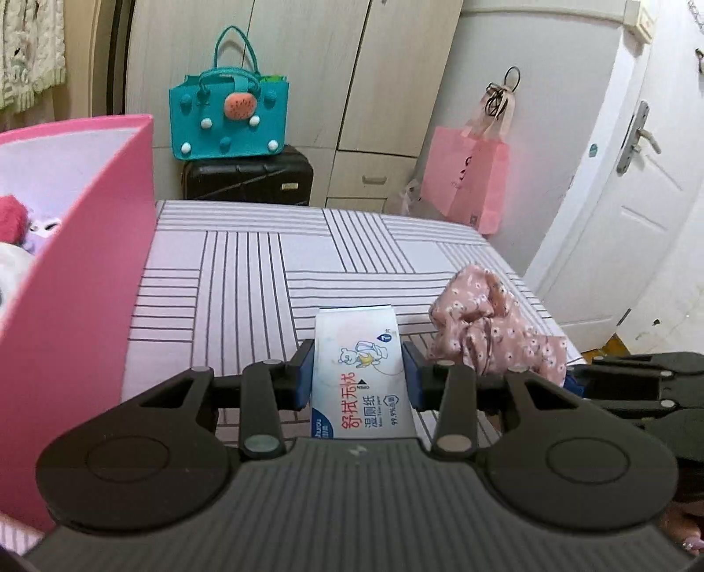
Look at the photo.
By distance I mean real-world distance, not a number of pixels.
The spot at pixel (331, 236) from the spot at pixel (588, 315), distance? 46.7 in.
The spot at pixel (95, 370) from the spot at pixel (358, 86), distance? 42.0 in.
The spot at pixel (114, 266) from the spot at pixel (533, 422), distance? 8.0 in.
How much distance separates the camera from the spot at pixel (588, 315)? 40.9 in.
What depth would a depth sensor at the camera report for the spot at pixel (331, 236)? 13.1 in.
Looking at this photo, is the spot at pixel (95, 370) or the spot at pixel (358, 86) farther from where the picture was taken? The spot at pixel (358, 86).
What's the z-distance of the spot at pixel (114, 266) from the camera? 6.0 in.
